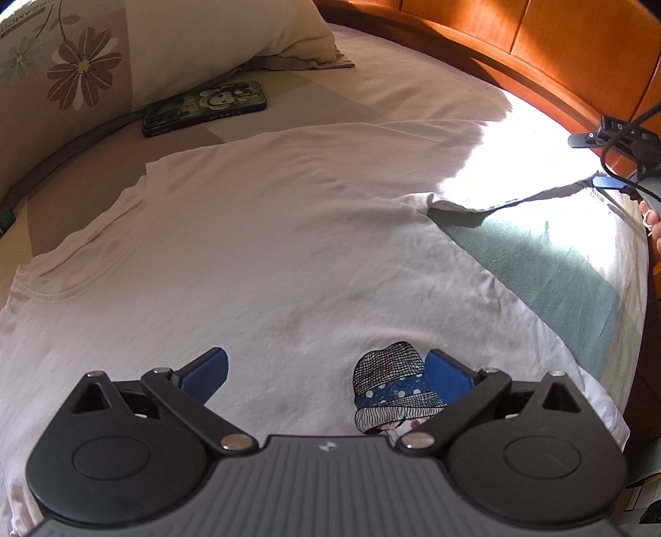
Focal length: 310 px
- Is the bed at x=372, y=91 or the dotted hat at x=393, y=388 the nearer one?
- The dotted hat
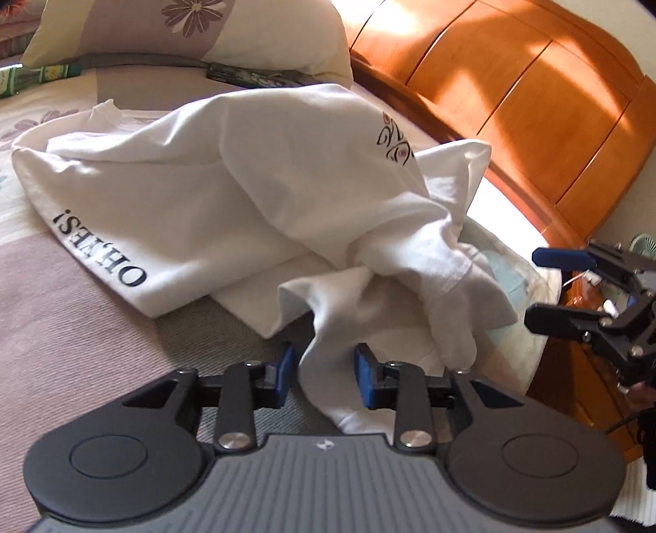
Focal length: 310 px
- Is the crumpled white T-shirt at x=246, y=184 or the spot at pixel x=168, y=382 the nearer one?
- The spot at pixel x=168, y=382
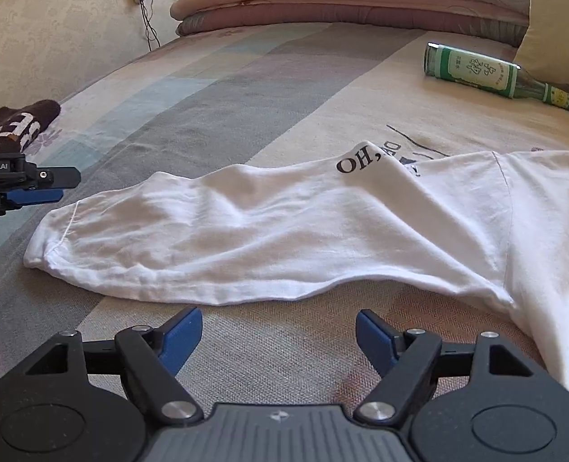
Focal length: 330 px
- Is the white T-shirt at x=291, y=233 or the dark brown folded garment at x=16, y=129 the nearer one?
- The white T-shirt
